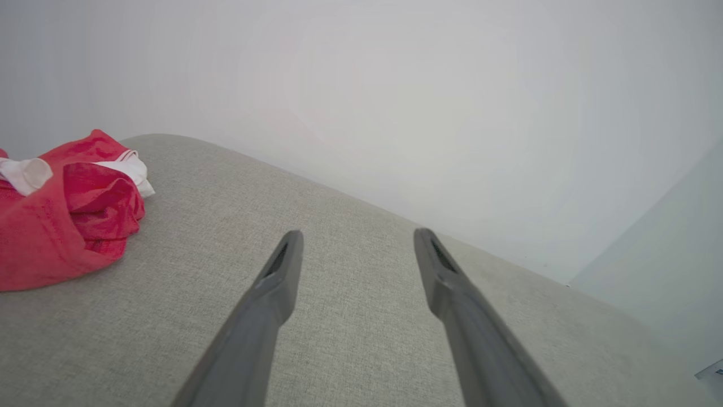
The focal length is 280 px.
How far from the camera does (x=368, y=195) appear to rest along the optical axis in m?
0.644

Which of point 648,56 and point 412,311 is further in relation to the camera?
point 648,56

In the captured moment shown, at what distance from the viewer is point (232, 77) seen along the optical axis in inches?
20.58

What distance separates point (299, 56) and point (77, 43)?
1.479ft

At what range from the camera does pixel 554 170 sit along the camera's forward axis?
0.620m

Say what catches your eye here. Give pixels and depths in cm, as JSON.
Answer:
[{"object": "garment", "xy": [62, 225], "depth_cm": 15.9}]

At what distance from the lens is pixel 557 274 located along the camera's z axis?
771mm

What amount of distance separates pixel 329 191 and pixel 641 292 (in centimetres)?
110.6

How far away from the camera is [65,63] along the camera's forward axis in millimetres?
522

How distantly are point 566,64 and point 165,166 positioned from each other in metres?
0.703

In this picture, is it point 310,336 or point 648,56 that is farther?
point 648,56

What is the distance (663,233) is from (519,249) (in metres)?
0.459

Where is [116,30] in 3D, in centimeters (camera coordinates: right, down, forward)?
(-46.3, -35.4, 49.1)

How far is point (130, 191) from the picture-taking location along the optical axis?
22.5 centimetres

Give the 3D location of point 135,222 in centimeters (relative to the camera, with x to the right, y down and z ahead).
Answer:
(-19.3, 0.4, 23.0)

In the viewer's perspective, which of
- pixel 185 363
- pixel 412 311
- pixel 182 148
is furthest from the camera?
pixel 182 148

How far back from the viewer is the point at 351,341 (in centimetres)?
24.1

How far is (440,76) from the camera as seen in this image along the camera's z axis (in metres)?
0.521
